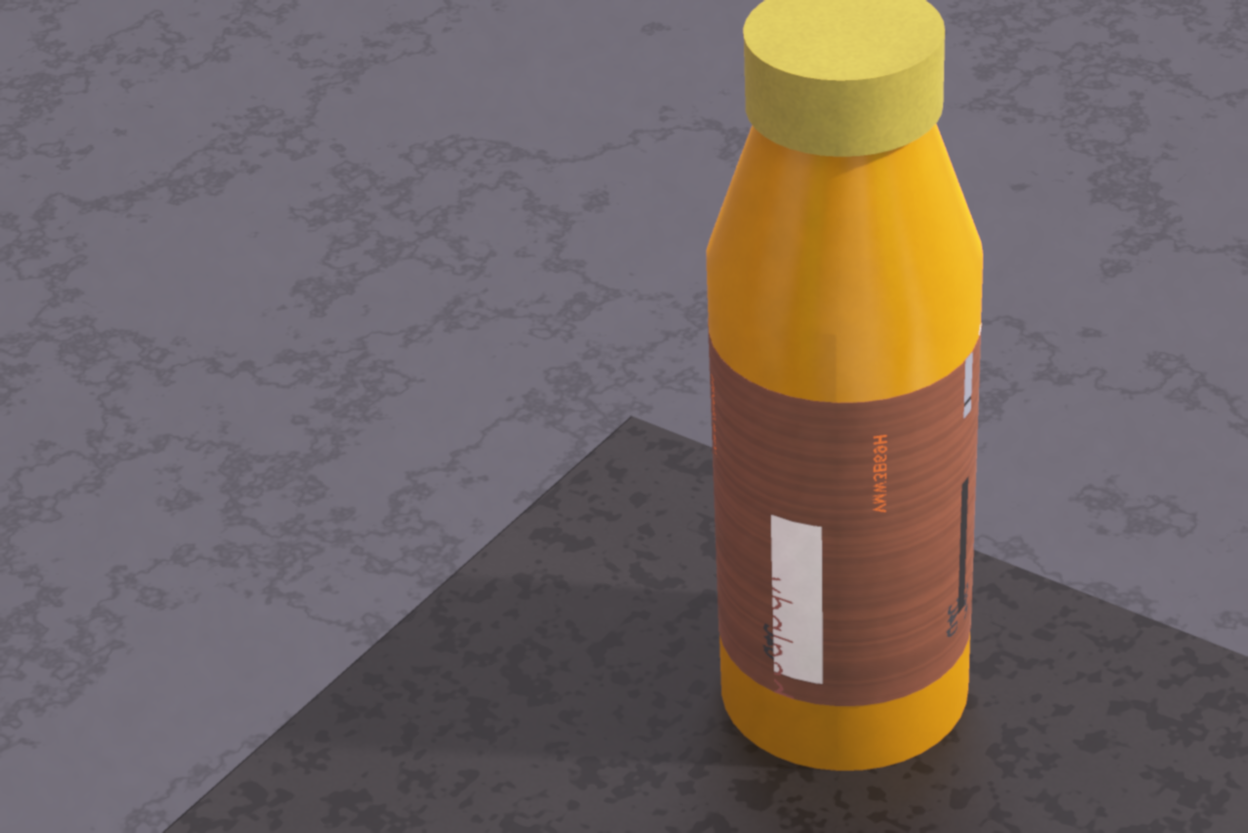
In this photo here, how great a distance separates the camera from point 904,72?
1.379ft

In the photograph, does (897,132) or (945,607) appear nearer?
(897,132)

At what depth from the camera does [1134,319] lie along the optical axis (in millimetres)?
2087

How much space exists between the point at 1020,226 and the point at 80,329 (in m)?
0.71

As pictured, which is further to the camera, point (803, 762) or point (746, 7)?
point (746, 7)

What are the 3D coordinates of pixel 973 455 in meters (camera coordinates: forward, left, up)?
(0.470, -0.057, -0.006)

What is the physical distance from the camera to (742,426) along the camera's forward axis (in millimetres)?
458

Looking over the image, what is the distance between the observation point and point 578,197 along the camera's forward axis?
225.2 cm

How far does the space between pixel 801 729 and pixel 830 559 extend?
0.127ft

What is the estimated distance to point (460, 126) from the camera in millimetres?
2346

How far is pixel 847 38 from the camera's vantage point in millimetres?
428

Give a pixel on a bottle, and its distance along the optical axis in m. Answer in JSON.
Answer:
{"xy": [844, 390], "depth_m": 0.444}

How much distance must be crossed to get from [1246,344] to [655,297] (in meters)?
0.43

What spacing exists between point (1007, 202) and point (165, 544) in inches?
28.06

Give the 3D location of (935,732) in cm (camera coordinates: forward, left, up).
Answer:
(49.5, -5.3, -5.4)

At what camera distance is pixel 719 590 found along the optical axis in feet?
1.61

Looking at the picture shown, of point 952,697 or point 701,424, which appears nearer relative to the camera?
point 952,697

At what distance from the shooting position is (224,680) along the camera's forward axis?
1.82 metres
